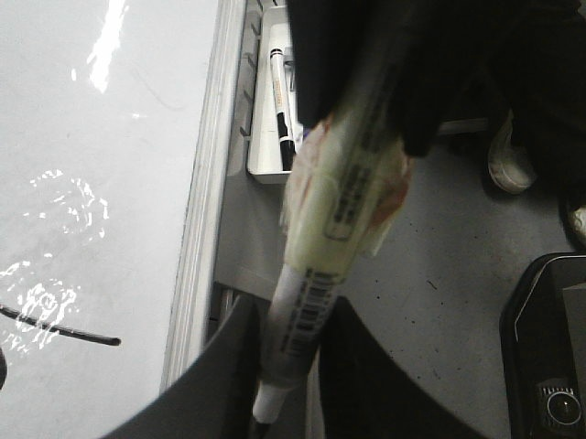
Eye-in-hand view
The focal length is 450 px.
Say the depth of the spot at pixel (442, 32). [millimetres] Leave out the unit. 67
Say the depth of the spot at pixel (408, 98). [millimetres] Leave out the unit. 79
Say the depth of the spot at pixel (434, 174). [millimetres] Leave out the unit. 1096
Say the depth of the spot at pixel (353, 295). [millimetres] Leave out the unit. 1059
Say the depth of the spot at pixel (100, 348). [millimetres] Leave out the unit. 223
